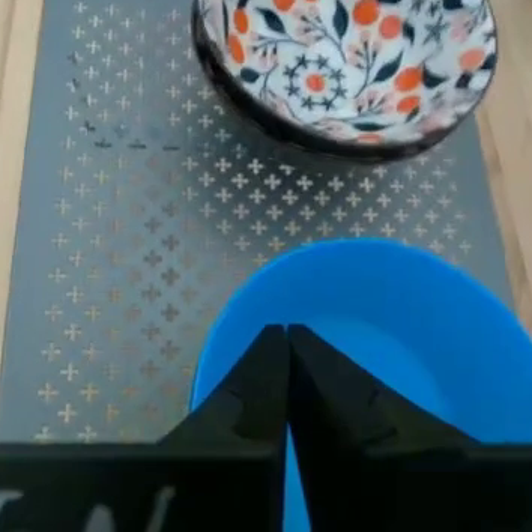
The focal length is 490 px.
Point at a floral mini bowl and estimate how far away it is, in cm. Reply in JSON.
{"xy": [355, 68], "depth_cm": 23.2}
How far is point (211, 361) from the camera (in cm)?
14.0
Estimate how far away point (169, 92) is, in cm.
24.2
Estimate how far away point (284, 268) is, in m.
0.162
